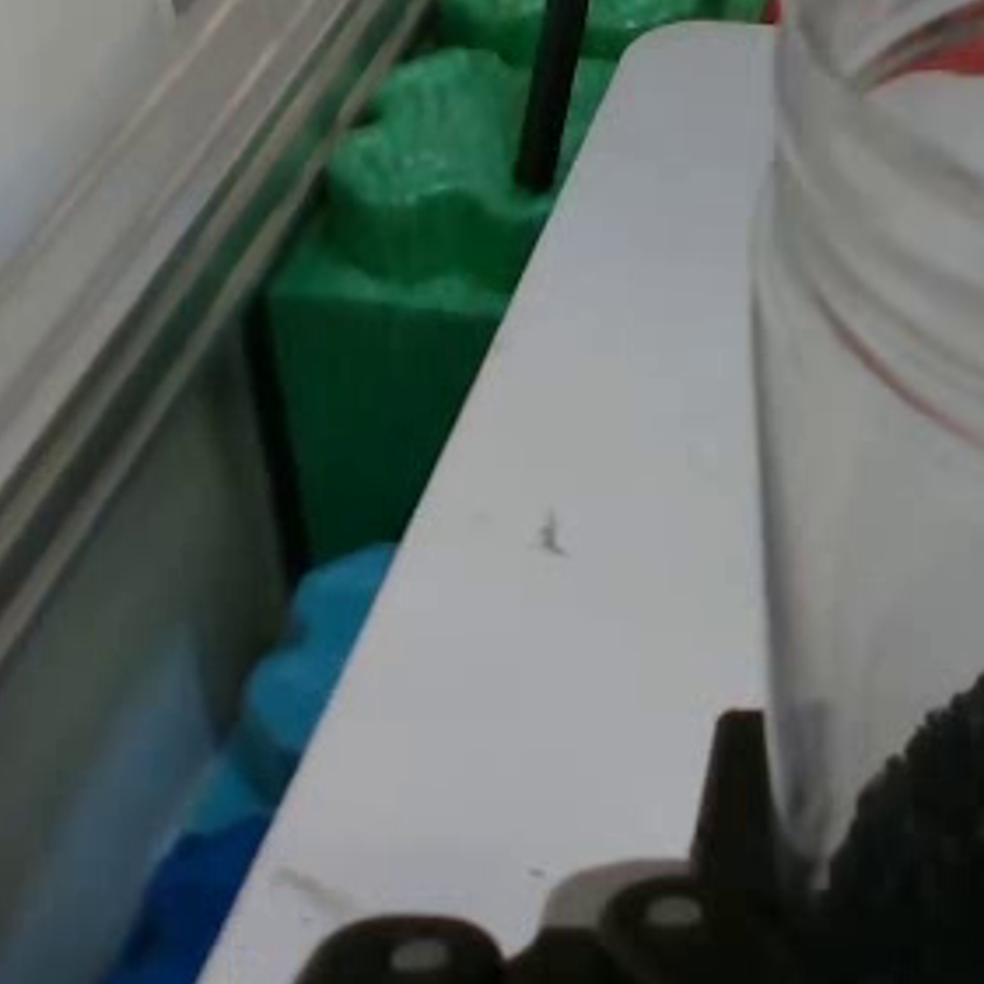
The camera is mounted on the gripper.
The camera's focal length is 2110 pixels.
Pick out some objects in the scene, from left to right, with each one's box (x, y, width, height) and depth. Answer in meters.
- blue plastic block: [186, 749, 87, 84]; 0.824 m
- blue plastic block: [231, 644, 109, 161]; 0.815 m
- green plastic block: [266, 49, 347, 508]; 0.820 m
- blue plastic block: [287, 543, 109, 119]; 0.849 m

